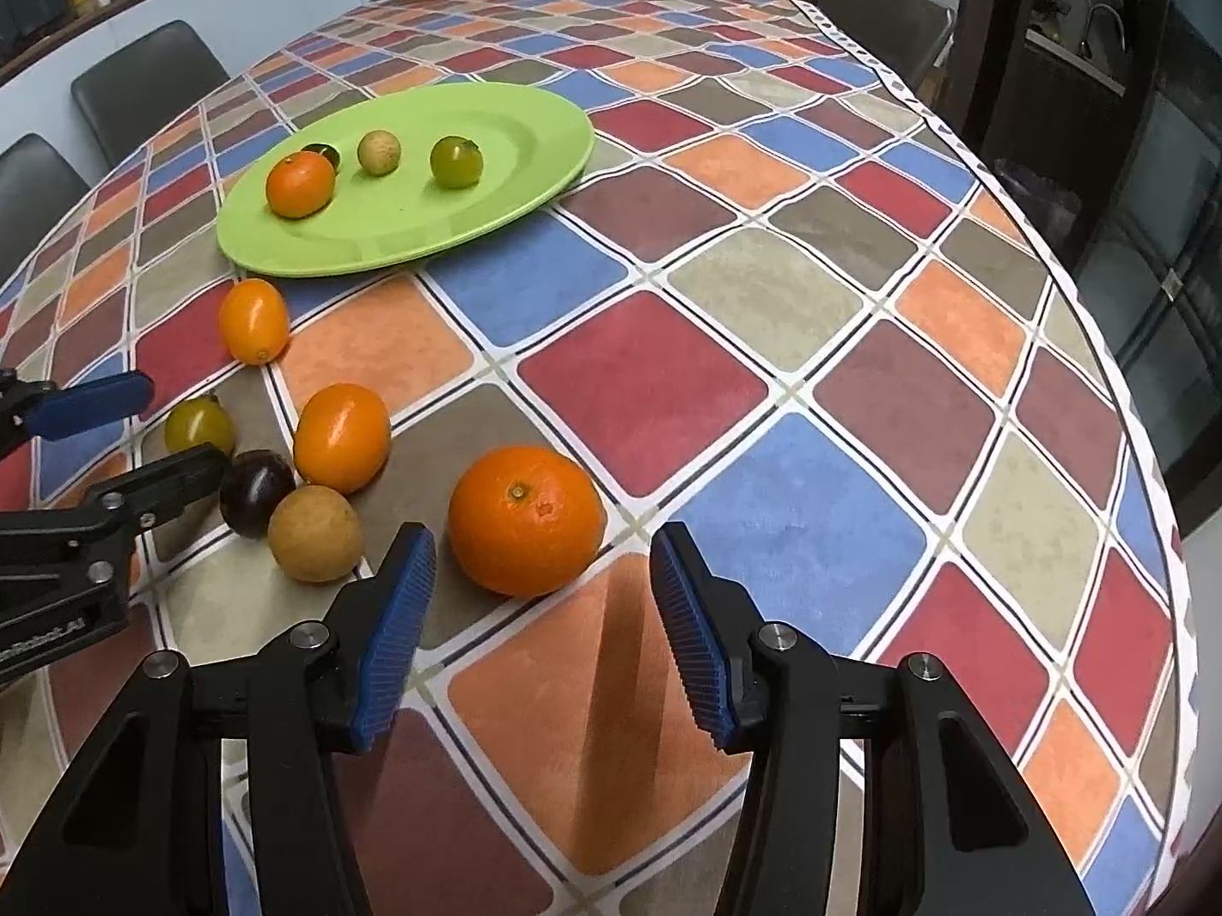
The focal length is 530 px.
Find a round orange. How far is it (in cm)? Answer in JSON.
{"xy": [527, 519], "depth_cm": 12.0}
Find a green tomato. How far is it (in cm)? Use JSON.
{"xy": [198, 424], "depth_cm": 15.8}
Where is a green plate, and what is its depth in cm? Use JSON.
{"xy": [527, 178], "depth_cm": 24.7}
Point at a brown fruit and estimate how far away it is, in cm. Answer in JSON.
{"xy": [316, 534], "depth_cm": 12.9}
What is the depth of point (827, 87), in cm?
37.3
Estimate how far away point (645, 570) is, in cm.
14.1
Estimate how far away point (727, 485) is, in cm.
15.4
